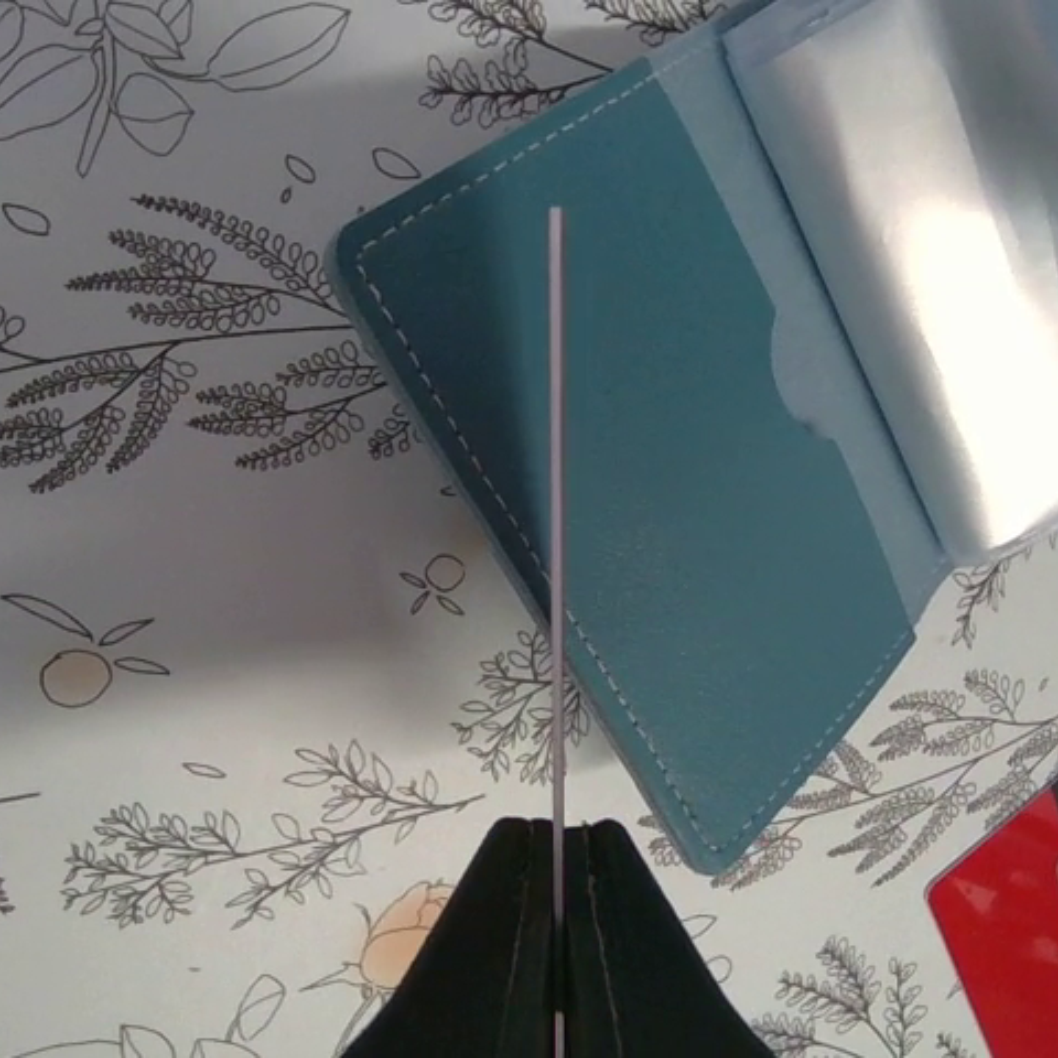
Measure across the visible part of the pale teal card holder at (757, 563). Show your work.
Actual size ≈ 10.4 cm
Opposite edges: (535, 119), (866, 705)
Size in pixels = √((866 − 535)² + (705 − 119)²) = 673 px
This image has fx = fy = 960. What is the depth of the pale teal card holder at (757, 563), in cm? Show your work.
Depth = focal length × actual size ÷ size in pixels = 960 × 10.4 ÷ 673 = 14.8 cm
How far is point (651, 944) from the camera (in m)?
0.07
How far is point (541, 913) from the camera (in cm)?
7.7
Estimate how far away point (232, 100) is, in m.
0.12
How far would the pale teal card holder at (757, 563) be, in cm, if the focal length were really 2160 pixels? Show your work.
Depth = focal length × actual size ÷ size in pixels = 2160 × 10.4 ÷ 673 = 33.4 cm
